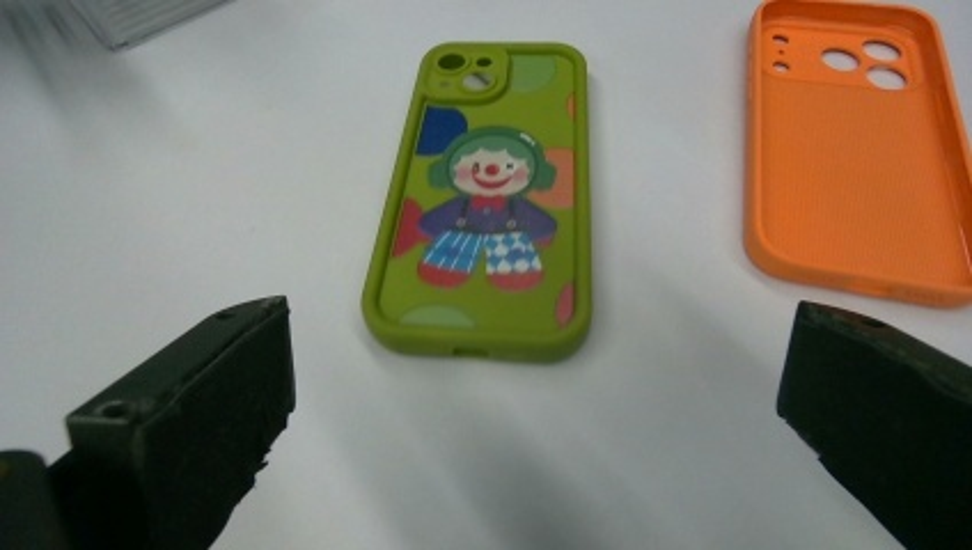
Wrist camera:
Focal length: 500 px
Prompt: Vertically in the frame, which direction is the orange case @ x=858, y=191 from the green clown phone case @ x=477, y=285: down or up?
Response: Up.

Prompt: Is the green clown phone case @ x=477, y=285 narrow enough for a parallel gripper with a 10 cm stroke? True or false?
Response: True.

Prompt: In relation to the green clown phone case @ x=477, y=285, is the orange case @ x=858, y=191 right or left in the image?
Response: Right.

